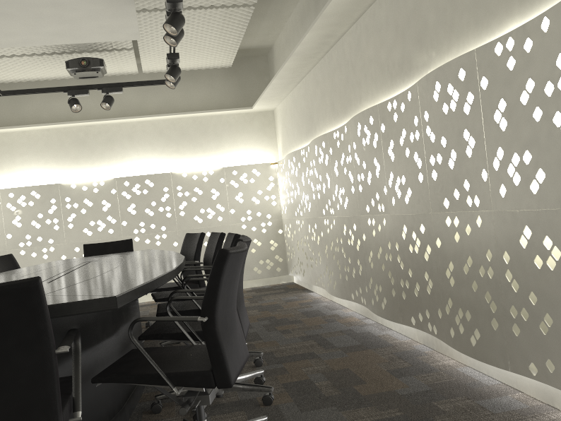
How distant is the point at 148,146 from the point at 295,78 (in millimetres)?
2195

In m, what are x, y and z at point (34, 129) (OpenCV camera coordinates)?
(-2.66, -0.87, 6.83)

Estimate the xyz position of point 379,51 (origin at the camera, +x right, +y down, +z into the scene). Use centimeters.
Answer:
(59, -95, 375)

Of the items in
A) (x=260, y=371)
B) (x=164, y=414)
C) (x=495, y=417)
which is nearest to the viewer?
(x=495, y=417)

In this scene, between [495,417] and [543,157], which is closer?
[543,157]

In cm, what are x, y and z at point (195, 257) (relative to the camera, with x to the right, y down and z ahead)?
(-64, 36, 474)

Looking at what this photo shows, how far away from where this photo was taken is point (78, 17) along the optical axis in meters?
3.82

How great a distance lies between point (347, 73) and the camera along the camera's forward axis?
4410mm

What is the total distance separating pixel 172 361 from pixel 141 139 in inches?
207

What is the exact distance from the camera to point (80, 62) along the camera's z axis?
553 cm

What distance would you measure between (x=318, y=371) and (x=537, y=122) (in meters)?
1.73

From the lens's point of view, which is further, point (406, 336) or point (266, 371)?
point (406, 336)

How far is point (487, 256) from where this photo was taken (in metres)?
2.60

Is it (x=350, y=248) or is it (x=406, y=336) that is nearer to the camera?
(x=406, y=336)

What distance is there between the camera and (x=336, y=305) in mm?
5281

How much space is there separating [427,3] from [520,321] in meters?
1.58

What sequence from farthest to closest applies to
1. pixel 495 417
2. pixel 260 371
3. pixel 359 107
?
pixel 359 107
pixel 260 371
pixel 495 417

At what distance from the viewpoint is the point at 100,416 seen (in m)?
2.47

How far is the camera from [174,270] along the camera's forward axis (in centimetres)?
273

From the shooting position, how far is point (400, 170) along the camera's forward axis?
342 centimetres

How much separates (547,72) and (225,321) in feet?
4.42

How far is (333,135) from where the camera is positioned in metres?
4.73

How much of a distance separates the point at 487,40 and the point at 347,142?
1.90m
